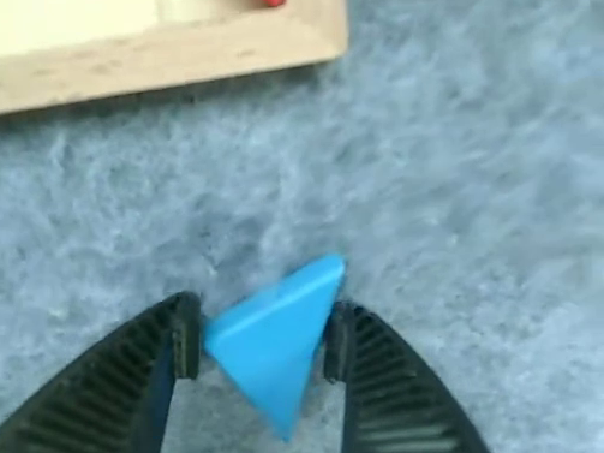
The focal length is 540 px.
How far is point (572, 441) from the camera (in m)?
0.13
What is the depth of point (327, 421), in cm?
13.0
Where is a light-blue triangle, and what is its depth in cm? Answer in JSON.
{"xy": [263, 340], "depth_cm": 10.9}
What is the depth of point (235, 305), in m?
0.12
